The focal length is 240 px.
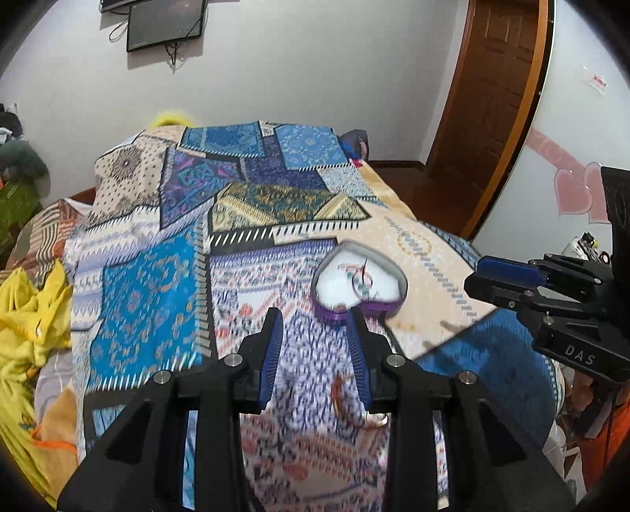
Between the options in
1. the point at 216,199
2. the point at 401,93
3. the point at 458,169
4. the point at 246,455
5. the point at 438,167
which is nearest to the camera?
the point at 246,455

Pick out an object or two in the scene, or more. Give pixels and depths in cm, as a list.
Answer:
- heart-shaped purple jewelry box (360, 284): 25.5 cm
- wooden door (491, 98): 113.0 cm
- patchwork bedspread (236, 244): 29.5 cm

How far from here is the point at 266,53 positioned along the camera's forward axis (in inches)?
37.54

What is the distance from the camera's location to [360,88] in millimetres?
1320

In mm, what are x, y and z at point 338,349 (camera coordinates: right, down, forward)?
(22, 91, 217)

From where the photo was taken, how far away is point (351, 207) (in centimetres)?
38.6

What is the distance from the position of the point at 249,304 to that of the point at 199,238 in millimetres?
113

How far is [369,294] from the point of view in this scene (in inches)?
9.55

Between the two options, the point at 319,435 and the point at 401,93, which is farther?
the point at 401,93

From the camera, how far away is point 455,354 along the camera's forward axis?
7.96 inches

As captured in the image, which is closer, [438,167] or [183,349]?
[183,349]

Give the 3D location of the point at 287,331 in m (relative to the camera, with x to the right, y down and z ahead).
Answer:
(-0.028, 0.077, 0.232)

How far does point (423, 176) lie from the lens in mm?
2010

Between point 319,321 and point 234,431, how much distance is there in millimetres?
197

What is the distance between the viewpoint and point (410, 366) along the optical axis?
7.3 cm

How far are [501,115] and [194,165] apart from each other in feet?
6.16

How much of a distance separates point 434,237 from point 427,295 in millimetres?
124

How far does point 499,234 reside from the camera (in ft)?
3.20
